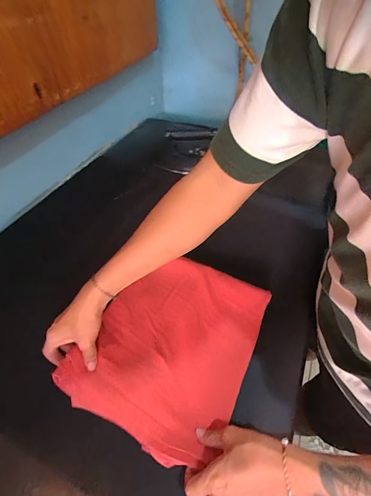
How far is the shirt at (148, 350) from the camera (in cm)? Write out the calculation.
Edges: (265, 290), (153, 458)
Actual size ≈ 36.3 cm
Size in pixels = √((265 - 153)² + (458 - 290)²) = 202 px
Focal length ≈ 270 px
Depth = focal length × actual size / size in pixels = 270 × 36.3 / 202 = 48.5 cm
